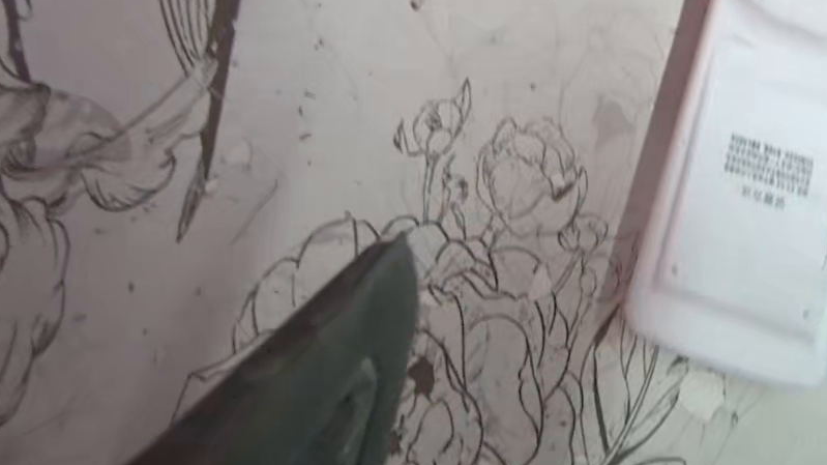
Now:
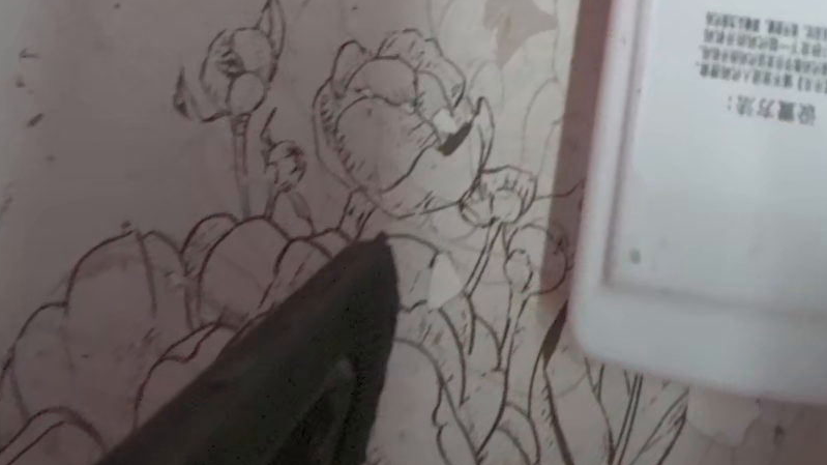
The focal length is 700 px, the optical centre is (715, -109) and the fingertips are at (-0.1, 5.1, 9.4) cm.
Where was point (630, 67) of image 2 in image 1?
[685, 159]
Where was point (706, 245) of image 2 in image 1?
[715, 270]
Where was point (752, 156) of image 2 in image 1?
[747, 222]
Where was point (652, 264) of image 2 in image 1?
[683, 276]
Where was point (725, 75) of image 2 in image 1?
[737, 172]
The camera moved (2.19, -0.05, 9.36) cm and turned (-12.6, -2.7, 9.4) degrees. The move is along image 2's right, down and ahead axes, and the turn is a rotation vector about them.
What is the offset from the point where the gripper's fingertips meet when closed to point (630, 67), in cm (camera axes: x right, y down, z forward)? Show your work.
Match in image 1: (685, 159)
Lens distortion: small
With the camera's turn undone = (685, 159) rotated by (12.6, 2.7, -9.4) degrees = (748, -7)
Disparity in x = 748 - 630 = 118 px
Pixels from centre = 748 - 715 = 33 px
Depth = (focal length * move right - pixels from centre * move ahead) / disparity = (700 * 2.19 - 33 * 9.36) / 118 = (1533 - 308.88) / 118 = 1224.12 / 118 = 10.4 cm
Right of the camera ≈ -1.2 cm
Down from the camera ≈ 2.4 cm
From the fingertips = (right, down, depth) - fingertips = (-1.2, 2.4, 10.4) - (-0.1, 5.1, 9.4) = (-1.1, -2.7, 1.0) cm
Is that point where the fingertips would close? no
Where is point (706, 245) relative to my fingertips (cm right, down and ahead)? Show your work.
Match in image 1: (715, 270)
Lens distortion: small, but non-square pixels can throw off triangulation
Depth by eye ≈ 10.8 cm
Right of the camera ≈ -0.1 cm
Down from the camera ≈ 5.1 cm
From the fingertips = (right, down, depth) - fingertips = (-0.1, 5.1, 10.8) - (-0.1, 5.1, 9.4) = (0.0, 0.0, 1.4) cm
Is that point where the fingertips would close? maybe
